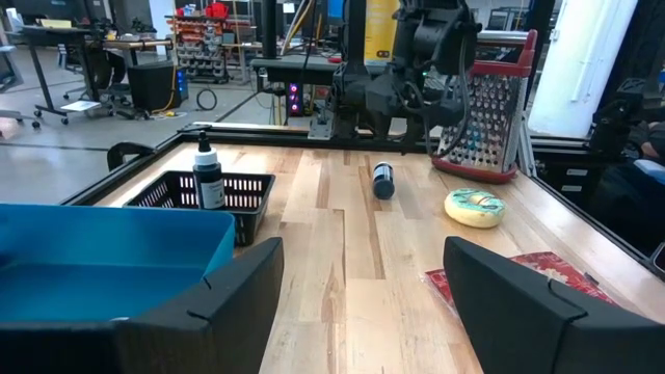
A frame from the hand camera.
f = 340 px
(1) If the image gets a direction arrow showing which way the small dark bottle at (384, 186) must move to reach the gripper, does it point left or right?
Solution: left
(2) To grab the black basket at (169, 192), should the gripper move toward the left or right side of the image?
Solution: left
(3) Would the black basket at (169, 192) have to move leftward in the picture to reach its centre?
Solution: no
